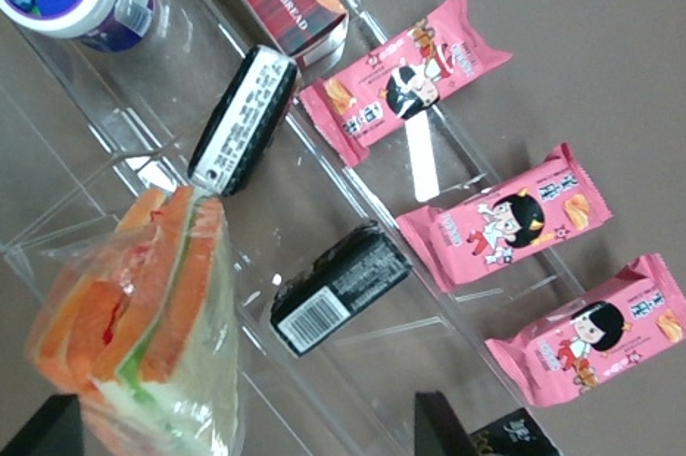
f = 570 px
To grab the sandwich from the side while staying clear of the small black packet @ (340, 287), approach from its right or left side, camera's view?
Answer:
left
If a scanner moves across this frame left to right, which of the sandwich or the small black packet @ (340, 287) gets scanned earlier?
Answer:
the sandwich
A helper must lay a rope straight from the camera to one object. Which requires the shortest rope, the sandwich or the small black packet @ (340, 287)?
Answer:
the sandwich
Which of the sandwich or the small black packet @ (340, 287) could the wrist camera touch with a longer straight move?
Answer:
the small black packet
